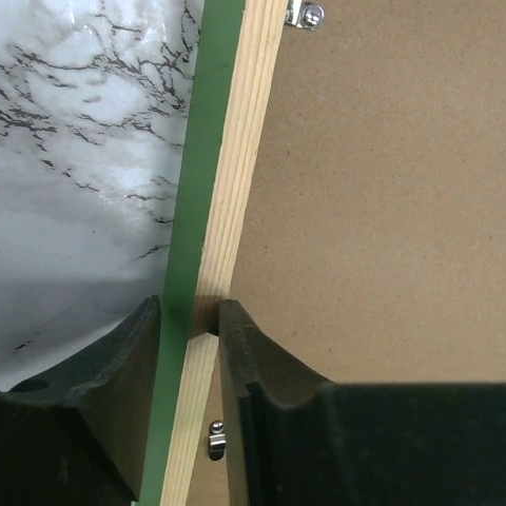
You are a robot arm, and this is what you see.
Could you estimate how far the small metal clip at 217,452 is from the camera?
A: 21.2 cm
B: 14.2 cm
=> A
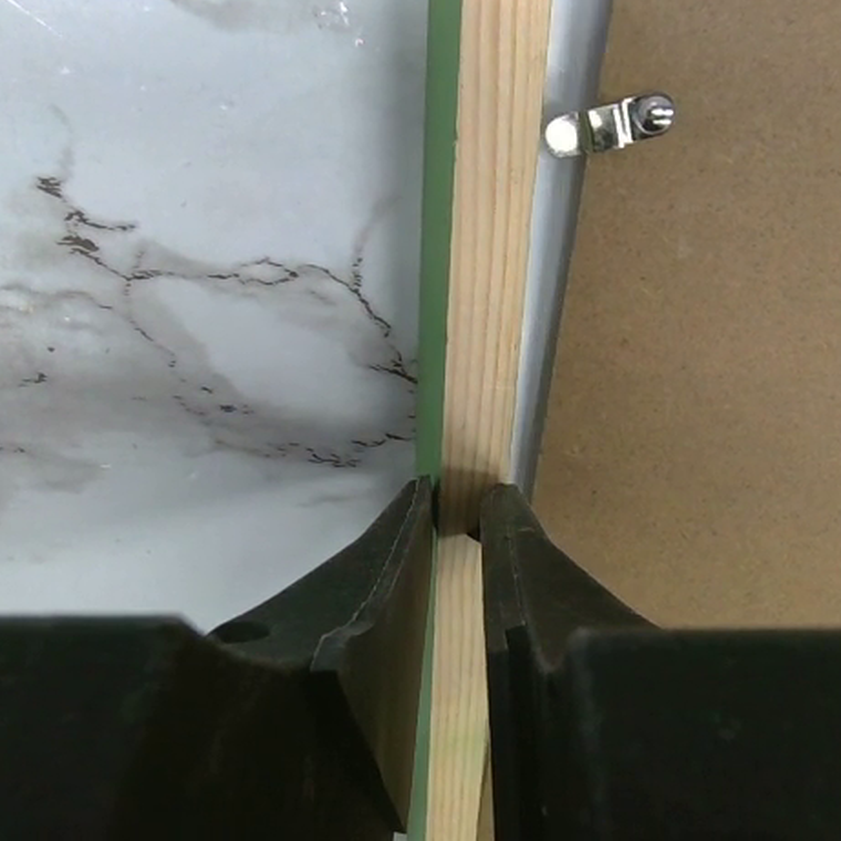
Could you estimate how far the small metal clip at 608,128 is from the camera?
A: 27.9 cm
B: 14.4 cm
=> B
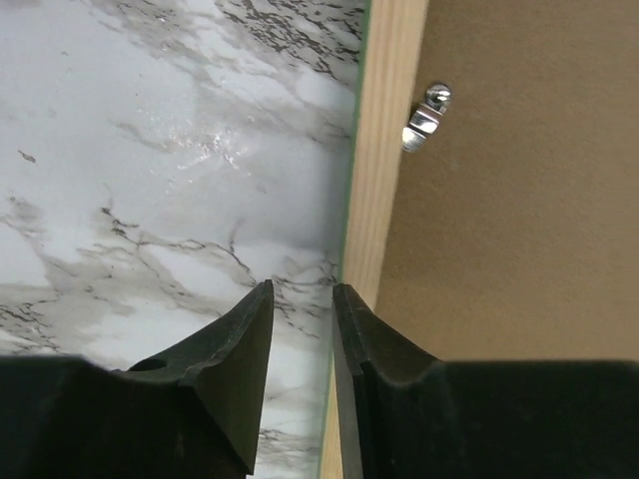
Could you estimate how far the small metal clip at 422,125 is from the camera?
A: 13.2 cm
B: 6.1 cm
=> A
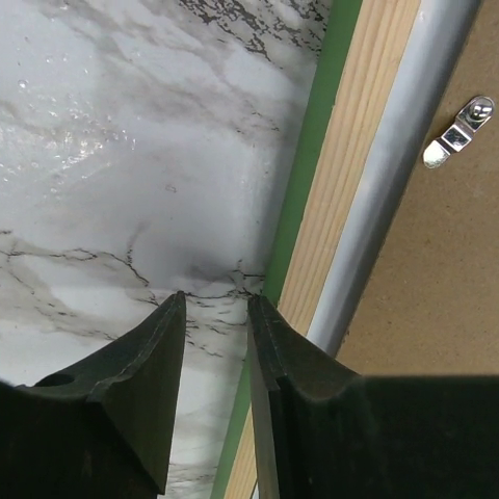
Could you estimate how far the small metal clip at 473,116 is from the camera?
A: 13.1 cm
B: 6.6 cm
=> A
